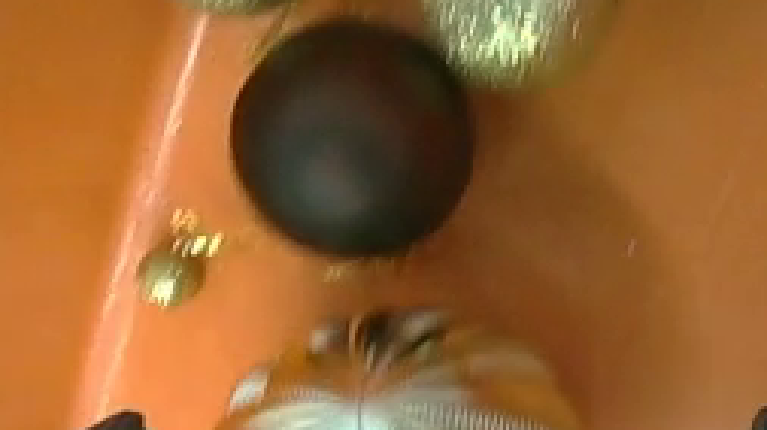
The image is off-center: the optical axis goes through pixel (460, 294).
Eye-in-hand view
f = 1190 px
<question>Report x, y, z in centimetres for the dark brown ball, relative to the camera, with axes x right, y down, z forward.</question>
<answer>(-1.9, -2.9, 21.4)</answer>
